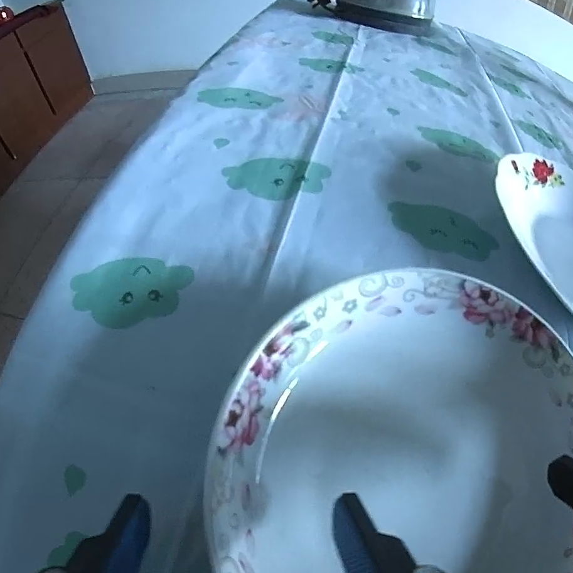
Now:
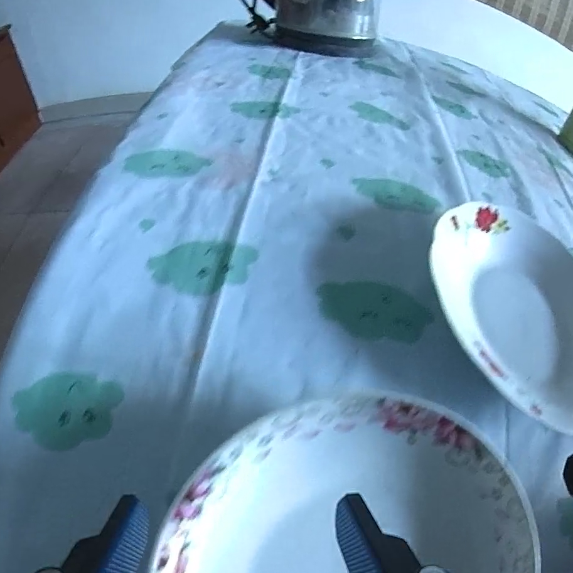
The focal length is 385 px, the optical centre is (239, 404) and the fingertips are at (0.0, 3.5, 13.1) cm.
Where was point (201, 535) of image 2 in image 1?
[275, 400]
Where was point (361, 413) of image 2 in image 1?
[442, 295]
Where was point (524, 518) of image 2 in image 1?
out of view
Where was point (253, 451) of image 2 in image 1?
[337, 315]
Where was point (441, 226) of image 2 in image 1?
[503, 165]
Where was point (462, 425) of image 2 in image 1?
[539, 319]
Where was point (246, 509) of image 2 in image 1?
[323, 384]
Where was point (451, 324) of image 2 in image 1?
[519, 242]
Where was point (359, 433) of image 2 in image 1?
[440, 319]
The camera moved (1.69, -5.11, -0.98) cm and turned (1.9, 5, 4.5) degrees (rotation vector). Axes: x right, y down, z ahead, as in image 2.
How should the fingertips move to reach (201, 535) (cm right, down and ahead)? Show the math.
Match in image 1: (275, 400)
Lens distortion: small
Without the rotation = (275, 400) rotated by (-1.9, -5, -4.5) degrees = (241, 411)
Shift in y = 411 - 535 = -124 px
Pixels from centre = 411 - 404 = 7 px
Depth = (focal length * move down - pixels from centre * move ahead) / shift = (385 * (-5.11) - 7 * (-0.98)) / (-124) = (-1967.35 - (-6.86)) / (-124) = -1960.49 / (-124) = 15.8 cm
Right of the camera ≈ -1.7 cm
Down from the camera ≈ 5.6 cm
Offset = (right, down, depth) - fingertips = (-1.7, 5.6, 15.8) - (0.0, 3.5, 13.1) = (-1.7, 2.1, 2.7) cm
Between the fingers? no
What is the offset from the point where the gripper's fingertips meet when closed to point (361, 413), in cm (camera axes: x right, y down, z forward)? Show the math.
Match in image 1: (442, 295)
Lens distortion: too large to triangulate
Depth ≈ 15.8 cm
Right of the camera ≈ 5.2 cm
Down from the camera ≈ 0.4 cm
Offset = (right, down, depth) - fingertips = (5.2, 0.4, 15.8) - (0.0, 3.5, 13.1) = (5.2, -3.1, 2.7) cm
Between the fingers? no
